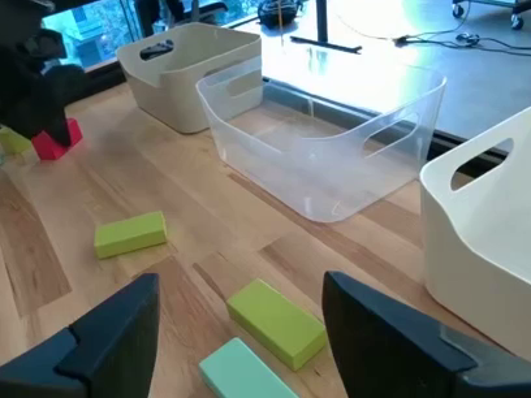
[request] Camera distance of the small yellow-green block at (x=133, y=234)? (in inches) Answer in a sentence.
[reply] The small yellow-green block at (x=133, y=234) lies at roughly 14.1 inches from the camera.
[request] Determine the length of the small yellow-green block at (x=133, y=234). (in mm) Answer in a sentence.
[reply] The estimate for the length of the small yellow-green block at (x=133, y=234) is 61 millimetres.
